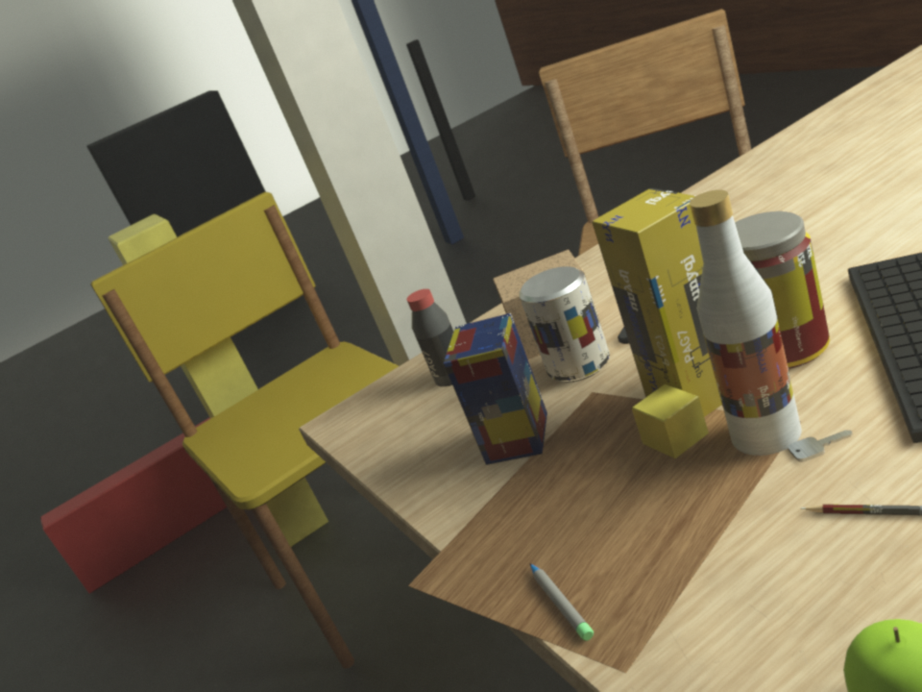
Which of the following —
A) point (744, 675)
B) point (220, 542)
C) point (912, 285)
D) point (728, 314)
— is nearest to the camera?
point (744, 675)

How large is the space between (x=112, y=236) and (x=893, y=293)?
1.639 m

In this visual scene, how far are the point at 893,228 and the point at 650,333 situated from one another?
406mm

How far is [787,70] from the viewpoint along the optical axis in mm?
4257

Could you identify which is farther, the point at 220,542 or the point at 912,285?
the point at 220,542

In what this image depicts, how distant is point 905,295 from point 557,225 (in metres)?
2.734

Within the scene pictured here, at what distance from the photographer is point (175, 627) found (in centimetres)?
216.8

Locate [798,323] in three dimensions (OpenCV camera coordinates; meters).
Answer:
(0.317, -0.021, 0.841)

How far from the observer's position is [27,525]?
2923 millimetres

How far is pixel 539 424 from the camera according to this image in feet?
2.972

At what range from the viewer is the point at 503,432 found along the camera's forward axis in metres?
0.885

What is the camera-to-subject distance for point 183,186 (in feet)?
12.043

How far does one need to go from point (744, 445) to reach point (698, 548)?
0.119 metres

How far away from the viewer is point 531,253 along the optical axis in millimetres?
3422

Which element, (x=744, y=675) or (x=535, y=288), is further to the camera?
(x=535, y=288)

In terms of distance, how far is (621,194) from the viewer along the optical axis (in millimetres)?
3623

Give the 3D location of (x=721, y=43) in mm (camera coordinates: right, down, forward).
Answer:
(567, -657, 1950)

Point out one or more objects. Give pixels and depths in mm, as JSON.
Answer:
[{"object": "can", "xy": [565, 324], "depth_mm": 952}, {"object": "key", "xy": [814, 446], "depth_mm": 757}]
